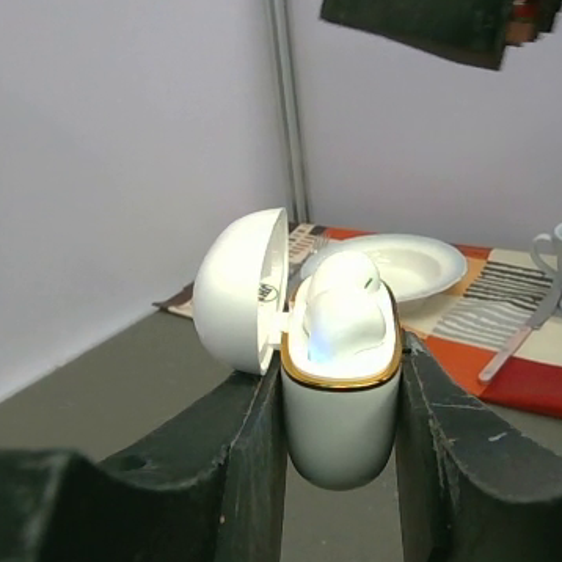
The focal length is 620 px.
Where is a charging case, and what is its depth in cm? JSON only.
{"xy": [341, 402], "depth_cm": 10.7}
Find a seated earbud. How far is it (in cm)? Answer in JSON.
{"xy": [346, 322], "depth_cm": 11.2}
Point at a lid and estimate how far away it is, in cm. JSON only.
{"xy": [240, 283], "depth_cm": 10.8}
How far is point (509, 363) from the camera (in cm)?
63.4
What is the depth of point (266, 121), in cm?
98.2
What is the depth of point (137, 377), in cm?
67.1
